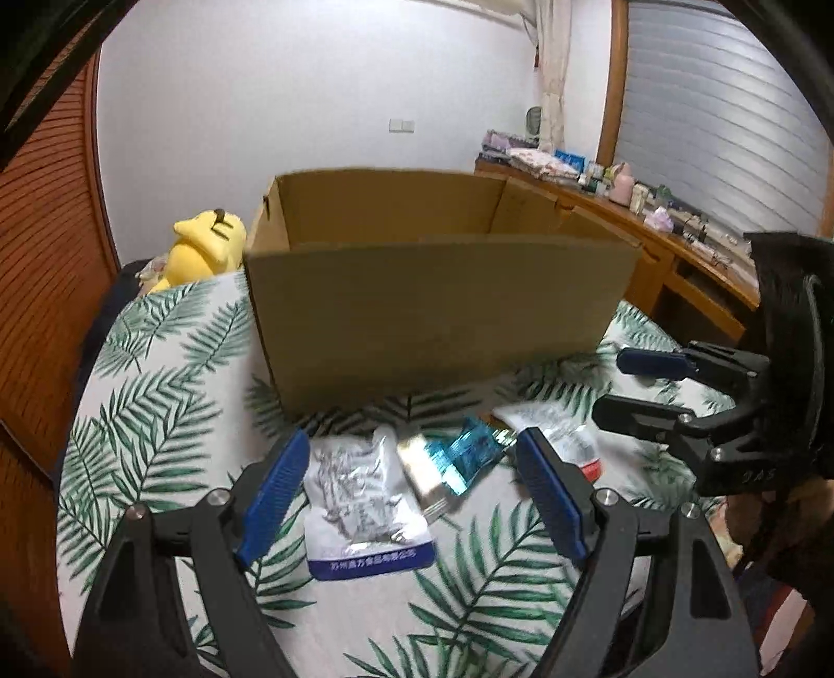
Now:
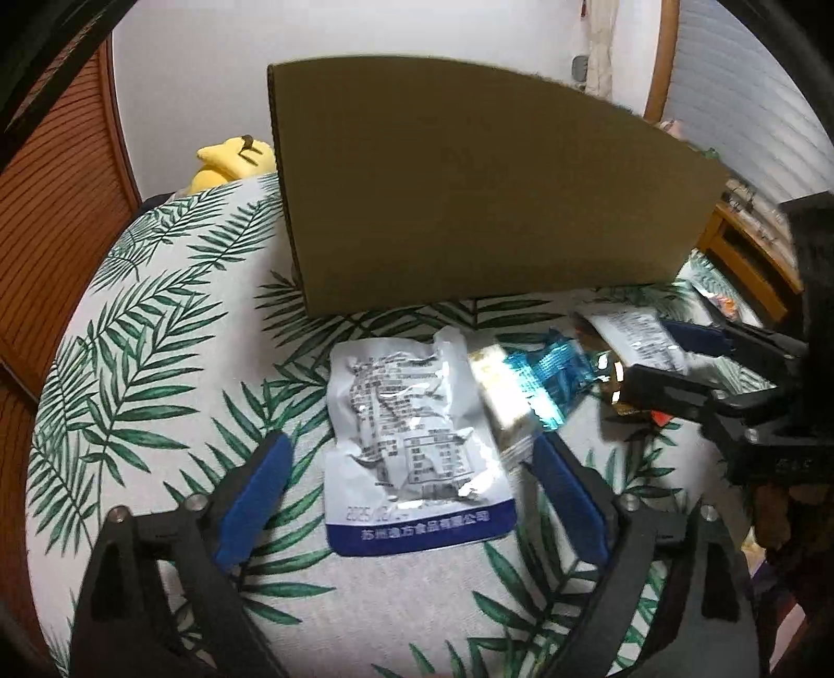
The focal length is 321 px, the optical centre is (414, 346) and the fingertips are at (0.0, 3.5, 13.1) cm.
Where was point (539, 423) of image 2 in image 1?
[449, 490]
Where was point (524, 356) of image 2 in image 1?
[440, 442]
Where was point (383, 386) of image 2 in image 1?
[339, 470]
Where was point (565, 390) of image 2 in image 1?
[467, 466]
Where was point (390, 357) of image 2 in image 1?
[343, 450]
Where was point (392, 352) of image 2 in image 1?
[344, 446]
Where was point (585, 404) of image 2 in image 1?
[494, 472]
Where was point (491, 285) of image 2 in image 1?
[428, 379]
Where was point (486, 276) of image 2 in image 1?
[423, 373]
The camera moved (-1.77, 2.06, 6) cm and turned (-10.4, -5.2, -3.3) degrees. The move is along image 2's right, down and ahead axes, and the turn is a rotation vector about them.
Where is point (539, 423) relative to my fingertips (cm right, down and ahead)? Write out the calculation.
In image 1: (449, 490)
Lens distortion: too large to triangulate
Estimated depth ~ 11.8 cm
Right of the camera ~ 5.0 cm
Down from the camera ~ 3.1 cm
Offset = (right, down, depth) - fingertips = (5.0, 3.1, 11.8) - (0.0, 3.5, 13.1) = (5.0, -0.4, -1.3) cm
Between the fingers? maybe
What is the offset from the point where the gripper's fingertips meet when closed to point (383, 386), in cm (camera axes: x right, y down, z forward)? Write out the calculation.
In image 1: (339, 470)
Lens distortion: too large to triangulate
Estimated depth ~ 11.8 cm
Right of the camera = (x - centre x) * depth / focal length = (383 - 414) * 11.8 / 321 = -1.1 cm
Down from the camera = (y - centre y) * depth / focal length = (386 - 346) * 11.8 / 321 = 1.5 cm
Offset = (right, down, depth) - fingertips = (-1.1, 1.5, 11.8) - (0.0, 3.5, 13.1) = (-1.1, -2.0, -1.3) cm
Between the fingers? no
